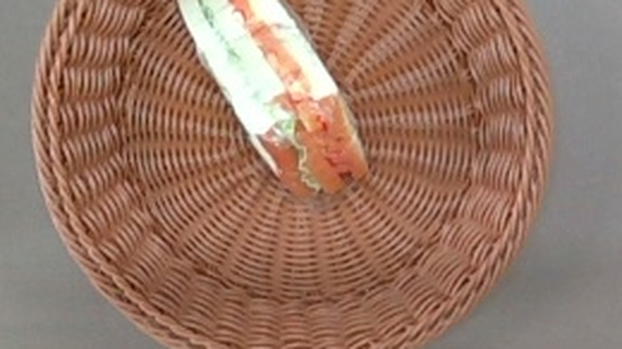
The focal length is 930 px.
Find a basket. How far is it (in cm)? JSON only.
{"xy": [261, 283], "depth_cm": 58.7}
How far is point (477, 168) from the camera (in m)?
0.57
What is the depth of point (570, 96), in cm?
58.8
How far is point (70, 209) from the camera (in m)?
0.53
